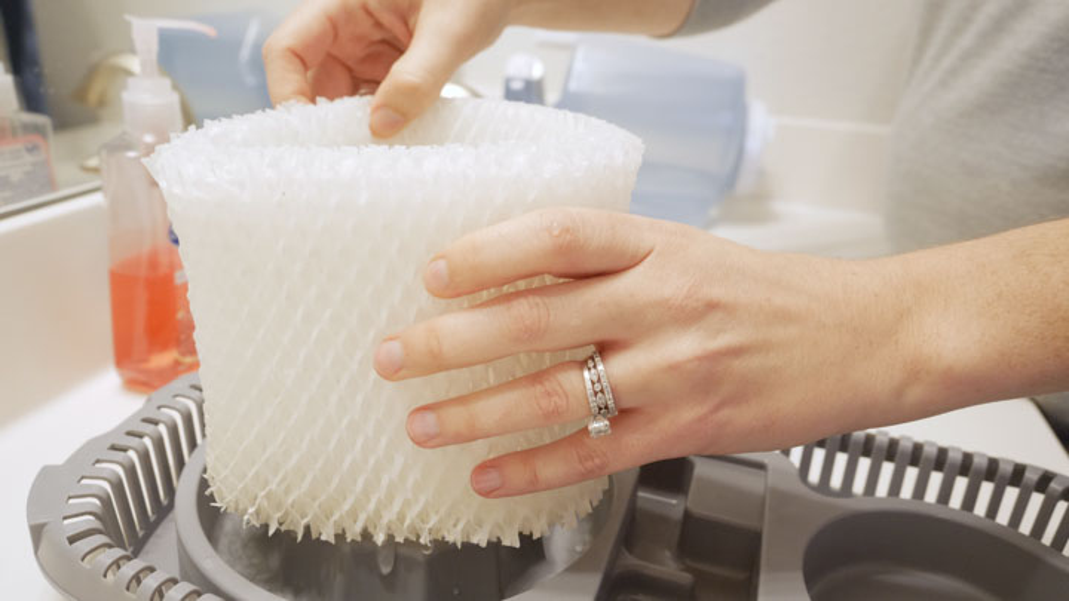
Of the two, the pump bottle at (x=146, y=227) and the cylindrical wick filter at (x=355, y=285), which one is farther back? The pump bottle.
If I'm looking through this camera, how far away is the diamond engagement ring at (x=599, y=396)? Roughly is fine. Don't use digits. Twenty-nine centimetres.
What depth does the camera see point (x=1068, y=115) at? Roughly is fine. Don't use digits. Fifty-one centimetres.
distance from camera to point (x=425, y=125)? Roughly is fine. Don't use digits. Thirty-five centimetres.
